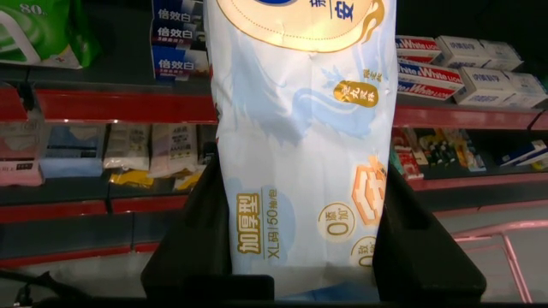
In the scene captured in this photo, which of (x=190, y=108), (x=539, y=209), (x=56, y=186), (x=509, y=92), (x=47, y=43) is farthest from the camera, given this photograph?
(x=539, y=209)

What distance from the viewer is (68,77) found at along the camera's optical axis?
0.318 m

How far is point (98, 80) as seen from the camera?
327mm

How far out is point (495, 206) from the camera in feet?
4.615

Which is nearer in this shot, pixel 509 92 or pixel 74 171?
pixel 509 92

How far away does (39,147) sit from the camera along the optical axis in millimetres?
637

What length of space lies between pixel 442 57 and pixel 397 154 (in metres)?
0.467

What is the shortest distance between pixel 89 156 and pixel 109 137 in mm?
65

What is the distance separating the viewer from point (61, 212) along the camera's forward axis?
0.660m

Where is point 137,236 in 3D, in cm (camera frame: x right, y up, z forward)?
(-47.2, -28.5, 101.1)

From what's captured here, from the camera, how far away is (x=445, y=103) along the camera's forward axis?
0.490m

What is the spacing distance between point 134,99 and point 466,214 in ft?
5.180

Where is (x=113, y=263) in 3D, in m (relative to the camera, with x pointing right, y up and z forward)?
(-0.568, -0.390, 1.031)

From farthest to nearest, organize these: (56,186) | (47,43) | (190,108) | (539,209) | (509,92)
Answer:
(539,209)
(56,186)
(509,92)
(190,108)
(47,43)

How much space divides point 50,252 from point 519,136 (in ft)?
5.435

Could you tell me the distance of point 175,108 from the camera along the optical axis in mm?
355

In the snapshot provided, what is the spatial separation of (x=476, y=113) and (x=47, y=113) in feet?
2.187

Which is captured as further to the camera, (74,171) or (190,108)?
(74,171)

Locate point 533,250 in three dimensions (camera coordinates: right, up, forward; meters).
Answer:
(1.494, -0.523, 1.581)

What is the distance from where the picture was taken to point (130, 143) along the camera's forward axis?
27.51 inches

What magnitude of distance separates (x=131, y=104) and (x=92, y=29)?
116 millimetres

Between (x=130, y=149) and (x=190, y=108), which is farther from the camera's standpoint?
(x=130, y=149)

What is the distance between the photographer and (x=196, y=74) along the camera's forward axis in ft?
1.151
